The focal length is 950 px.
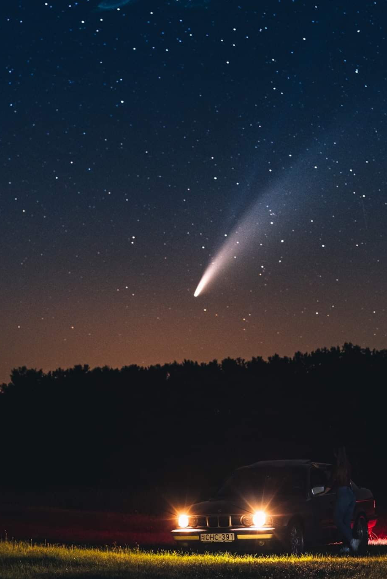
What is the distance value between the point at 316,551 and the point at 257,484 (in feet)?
4.90

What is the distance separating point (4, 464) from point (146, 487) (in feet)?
44.3

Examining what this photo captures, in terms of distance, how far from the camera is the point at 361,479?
171 feet

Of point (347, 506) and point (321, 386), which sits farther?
point (321, 386)

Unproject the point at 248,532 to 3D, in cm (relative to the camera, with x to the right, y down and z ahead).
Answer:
(85, 375, 1468)

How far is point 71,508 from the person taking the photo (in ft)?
108

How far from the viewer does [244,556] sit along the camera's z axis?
1442 cm

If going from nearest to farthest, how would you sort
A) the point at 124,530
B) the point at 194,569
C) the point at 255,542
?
1. the point at 194,569
2. the point at 255,542
3. the point at 124,530

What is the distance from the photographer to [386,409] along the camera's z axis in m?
58.3

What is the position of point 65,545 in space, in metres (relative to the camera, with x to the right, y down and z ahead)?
(-2.32, 4.65, 17.30)

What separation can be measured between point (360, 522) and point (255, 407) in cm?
4470

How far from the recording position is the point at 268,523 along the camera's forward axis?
14.7 meters

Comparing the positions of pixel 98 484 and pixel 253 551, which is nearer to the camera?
pixel 253 551

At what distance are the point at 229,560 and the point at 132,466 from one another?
45203 mm

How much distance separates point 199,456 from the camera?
56600 mm

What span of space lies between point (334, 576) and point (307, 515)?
4.04 meters

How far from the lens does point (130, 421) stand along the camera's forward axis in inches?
2447

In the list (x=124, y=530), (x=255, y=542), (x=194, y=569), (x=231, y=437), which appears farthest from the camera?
(x=231, y=437)

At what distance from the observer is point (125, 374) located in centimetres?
7087

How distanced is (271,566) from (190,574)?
1361 millimetres

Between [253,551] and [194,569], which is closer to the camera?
[194,569]

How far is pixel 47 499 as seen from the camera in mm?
36668

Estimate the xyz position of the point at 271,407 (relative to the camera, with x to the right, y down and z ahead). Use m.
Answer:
(4.92, 7.53, 60.31)
